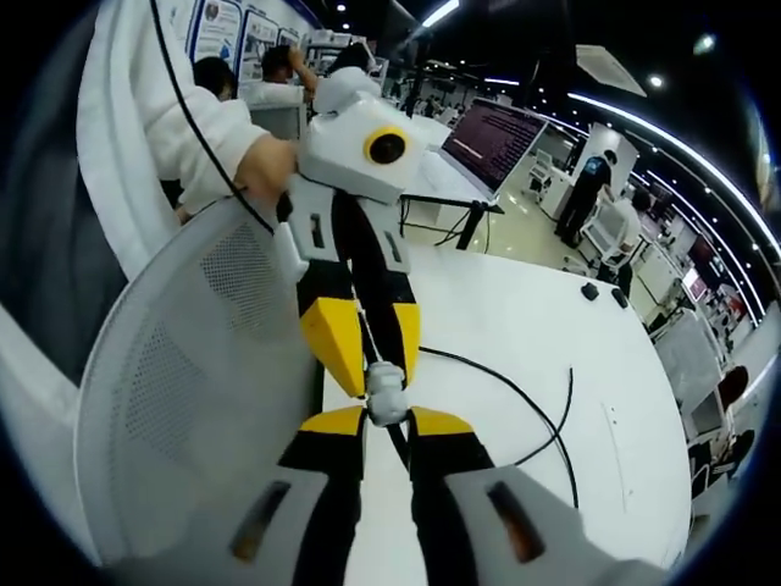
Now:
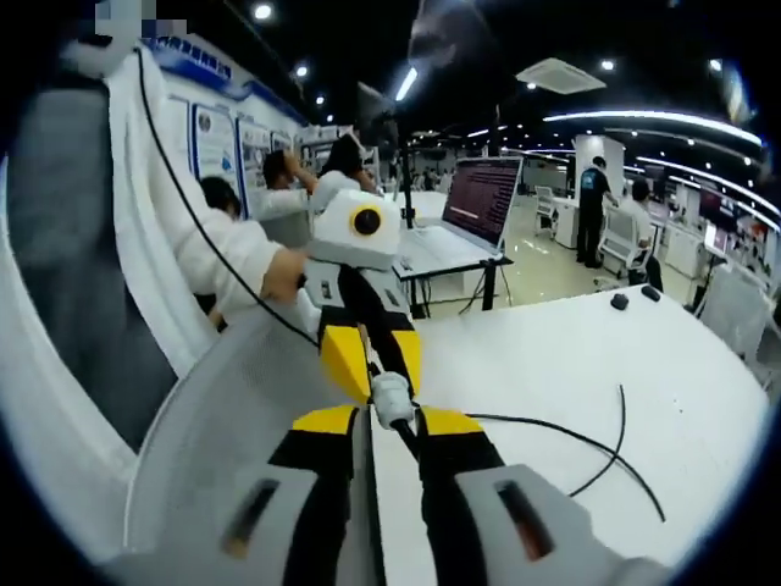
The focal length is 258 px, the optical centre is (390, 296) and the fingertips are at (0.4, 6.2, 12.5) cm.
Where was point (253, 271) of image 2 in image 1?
[229, 153]
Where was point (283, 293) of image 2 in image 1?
[259, 191]
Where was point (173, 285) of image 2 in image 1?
[136, 165]
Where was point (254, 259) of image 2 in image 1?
[233, 141]
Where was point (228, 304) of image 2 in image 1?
[196, 190]
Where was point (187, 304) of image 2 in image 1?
[149, 189]
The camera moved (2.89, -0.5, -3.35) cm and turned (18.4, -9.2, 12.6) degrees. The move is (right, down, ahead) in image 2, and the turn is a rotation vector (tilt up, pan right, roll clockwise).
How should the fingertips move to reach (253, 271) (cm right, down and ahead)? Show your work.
In image 1: (229, 153)
Lens distortion: too large to triangulate
Estimated depth ~ 27.4 cm
Right of the camera ~ -16.2 cm
Down from the camera ~ -2.9 cm
Offset = (right, down, depth) - fingertips = (-16.2, -2.9, 27.4) - (0.4, 6.2, 12.5) = (-16.6, -9.1, 14.9) cm
Between the fingers? no
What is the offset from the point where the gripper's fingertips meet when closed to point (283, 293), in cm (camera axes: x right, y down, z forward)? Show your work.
In image 1: (259, 191)
Lens distortion: too large to triangulate
Estimated depth ~ 28.1 cm
Right of the camera ~ -12.4 cm
Down from the camera ~ -0.3 cm
Offset = (right, down, depth) - fingertips = (-12.4, -0.3, 28.1) - (0.4, 6.2, 12.5) = (-12.8, -6.5, 15.6) cm
Between the fingers? no
